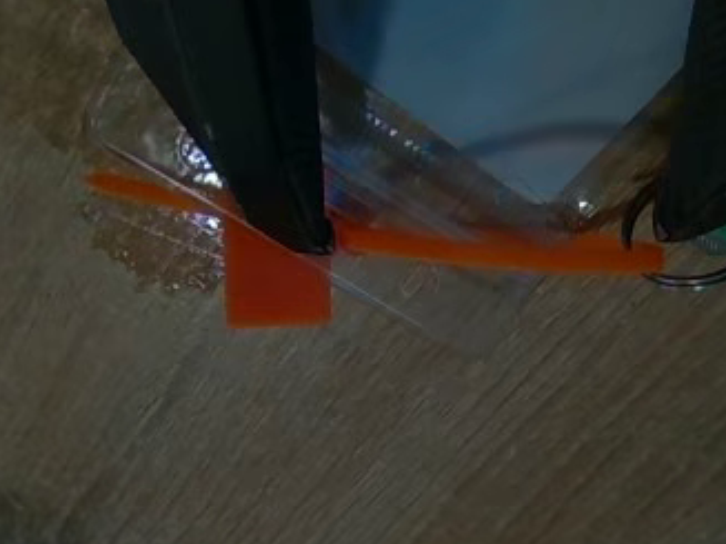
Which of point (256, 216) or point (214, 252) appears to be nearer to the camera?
point (256, 216)

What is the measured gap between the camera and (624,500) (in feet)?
0.540

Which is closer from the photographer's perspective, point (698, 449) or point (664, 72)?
point (664, 72)

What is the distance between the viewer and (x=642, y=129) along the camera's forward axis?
0.406 feet

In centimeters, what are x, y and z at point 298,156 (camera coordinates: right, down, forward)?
(-0.7, -1.2, 9.9)

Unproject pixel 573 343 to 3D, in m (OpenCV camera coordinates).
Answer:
(0.035, 0.012, 0.145)

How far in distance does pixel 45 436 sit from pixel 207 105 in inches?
4.25

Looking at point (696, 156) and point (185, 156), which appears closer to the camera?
point (696, 156)

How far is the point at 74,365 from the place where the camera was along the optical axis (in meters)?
0.158

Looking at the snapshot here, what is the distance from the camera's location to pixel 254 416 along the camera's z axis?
0.161m

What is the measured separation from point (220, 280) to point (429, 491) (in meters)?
0.059

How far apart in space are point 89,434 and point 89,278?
0.037 meters

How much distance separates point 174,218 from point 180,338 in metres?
0.024

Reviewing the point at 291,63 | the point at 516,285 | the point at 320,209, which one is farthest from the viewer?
the point at 516,285

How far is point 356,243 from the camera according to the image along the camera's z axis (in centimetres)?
12.4

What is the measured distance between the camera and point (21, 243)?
144 mm

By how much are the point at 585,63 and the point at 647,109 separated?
12 mm

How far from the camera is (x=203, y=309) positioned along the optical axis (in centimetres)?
14.8

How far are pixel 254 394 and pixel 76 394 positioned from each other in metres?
0.033

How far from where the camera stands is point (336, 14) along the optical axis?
0.388 ft

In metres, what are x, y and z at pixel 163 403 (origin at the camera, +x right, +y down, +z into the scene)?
(-0.036, 0.024, 0.161)

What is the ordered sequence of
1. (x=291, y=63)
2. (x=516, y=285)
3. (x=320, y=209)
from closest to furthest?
(x=291, y=63) → (x=320, y=209) → (x=516, y=285)

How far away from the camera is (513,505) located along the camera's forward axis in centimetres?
16.8
